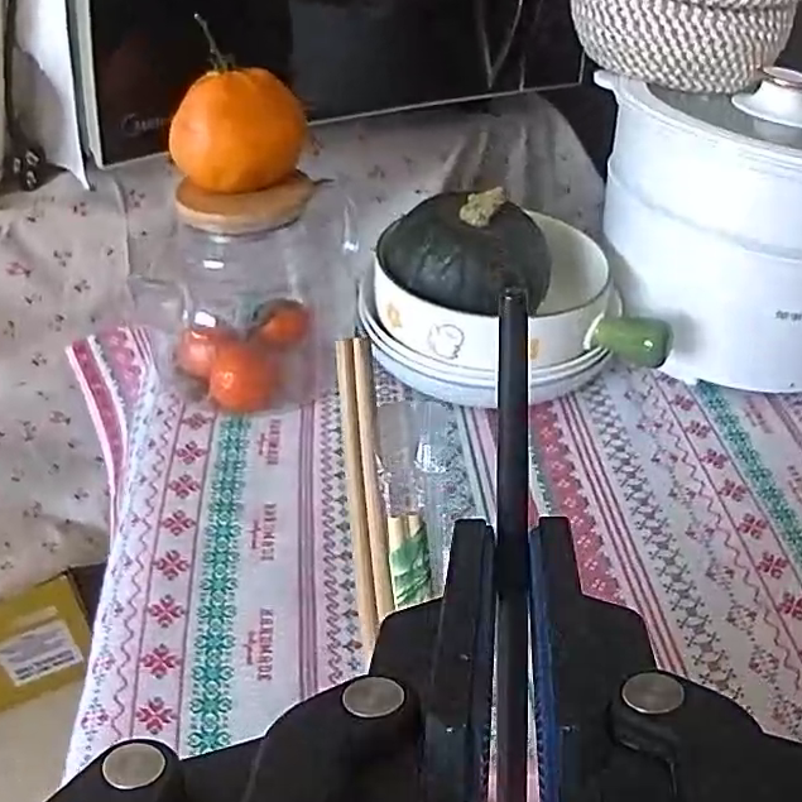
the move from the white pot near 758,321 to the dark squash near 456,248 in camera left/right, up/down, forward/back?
19.1 cm to the left, 4.2 cm up and 2.6 cm back.
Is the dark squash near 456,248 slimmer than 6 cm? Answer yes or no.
No.
